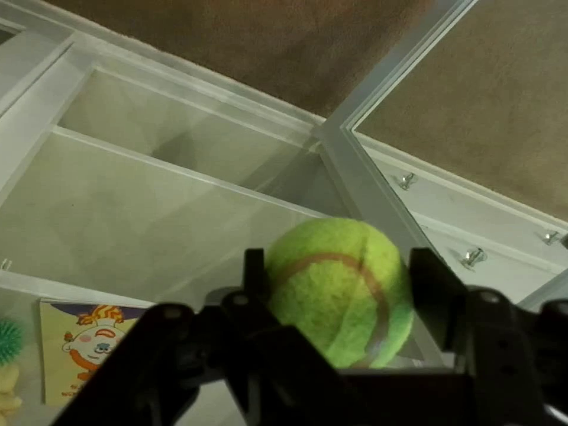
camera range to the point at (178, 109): 0.842 metres
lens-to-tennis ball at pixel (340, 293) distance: 0.147 metres
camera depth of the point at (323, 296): 0.147 metres
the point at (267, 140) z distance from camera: 0.914 metres
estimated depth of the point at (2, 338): 0.339 metres
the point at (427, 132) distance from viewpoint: 1.090 metres
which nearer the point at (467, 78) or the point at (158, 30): The point at (158, 30)
